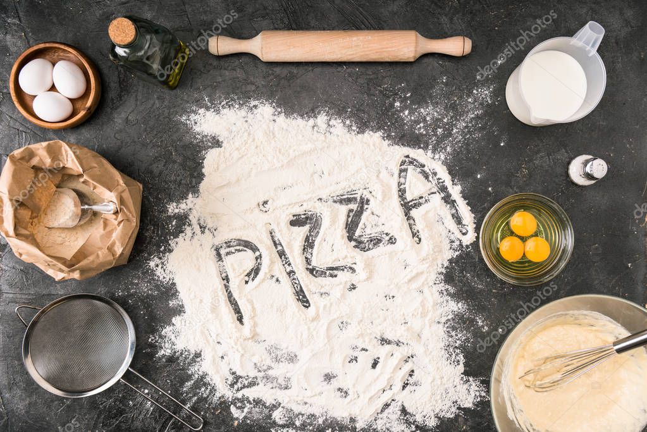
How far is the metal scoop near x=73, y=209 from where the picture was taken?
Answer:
69.8 cm
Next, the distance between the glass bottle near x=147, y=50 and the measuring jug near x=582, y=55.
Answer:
63.1 cm
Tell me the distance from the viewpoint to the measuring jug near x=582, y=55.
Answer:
73.2 cm
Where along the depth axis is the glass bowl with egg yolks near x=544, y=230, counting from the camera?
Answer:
76.5 cm
